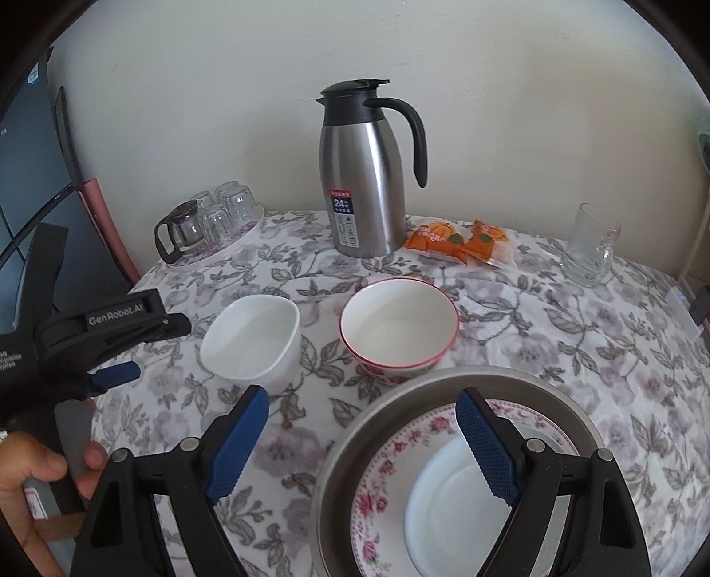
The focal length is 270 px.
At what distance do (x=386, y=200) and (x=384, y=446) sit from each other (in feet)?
1.062

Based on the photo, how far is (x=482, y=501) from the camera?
158 mm

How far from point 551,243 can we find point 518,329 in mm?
243

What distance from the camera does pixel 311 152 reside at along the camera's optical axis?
501 mm

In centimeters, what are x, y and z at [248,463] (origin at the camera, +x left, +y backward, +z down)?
(11.2, -22.7, 15.1)

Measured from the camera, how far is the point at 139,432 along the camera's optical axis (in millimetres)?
249

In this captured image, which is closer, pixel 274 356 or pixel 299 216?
pixel 274 356

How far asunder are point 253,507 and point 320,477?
0.102 m

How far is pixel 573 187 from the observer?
1.178 ft

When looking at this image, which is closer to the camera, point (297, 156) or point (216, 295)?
point (216, 295)

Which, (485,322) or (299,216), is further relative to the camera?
(299,216)

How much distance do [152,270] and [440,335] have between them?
2.204ft

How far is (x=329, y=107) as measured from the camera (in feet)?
0.951

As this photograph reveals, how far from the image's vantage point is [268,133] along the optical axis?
48.5cm

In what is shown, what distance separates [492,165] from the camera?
406 millimetres

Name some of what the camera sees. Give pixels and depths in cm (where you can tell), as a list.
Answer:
- red-rimmed bowl [399, 327]: 31.7 cm
- glass mug [589, 243]
- plain white bowl [253, 341]: 33.3 cm
- steel thermos jug [363, 177]: 34.2 cm
- rose-patterned plate [391, 470]: 17.7 cm
- round metal pan [465, 382]

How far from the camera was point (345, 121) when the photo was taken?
0.296 meters

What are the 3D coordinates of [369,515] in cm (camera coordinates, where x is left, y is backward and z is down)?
(-0.7, -15.3, 14.2)
